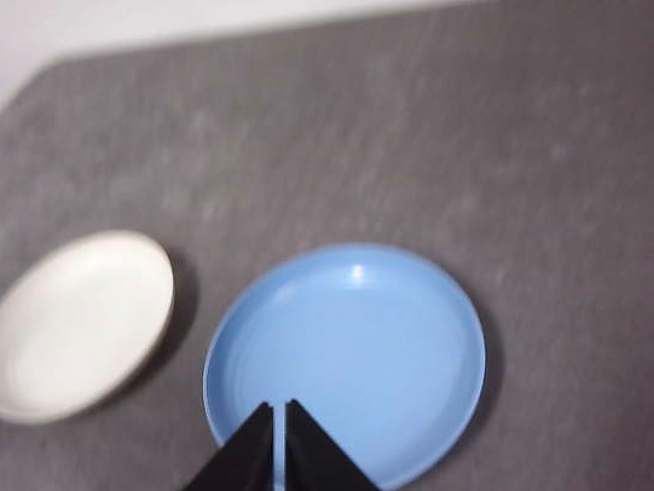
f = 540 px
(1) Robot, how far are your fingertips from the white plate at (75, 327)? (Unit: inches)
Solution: 16.9 in
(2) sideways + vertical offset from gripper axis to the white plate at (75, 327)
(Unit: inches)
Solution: Left by 7.4 in, then down by 5.7 in
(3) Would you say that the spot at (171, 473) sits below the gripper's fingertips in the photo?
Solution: Yes
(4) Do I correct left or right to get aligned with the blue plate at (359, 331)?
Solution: Right
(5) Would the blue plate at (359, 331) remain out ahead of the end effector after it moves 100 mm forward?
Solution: Yes
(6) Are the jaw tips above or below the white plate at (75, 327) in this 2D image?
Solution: Below
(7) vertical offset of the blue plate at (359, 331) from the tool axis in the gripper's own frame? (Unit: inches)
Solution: Down by 4.2 in
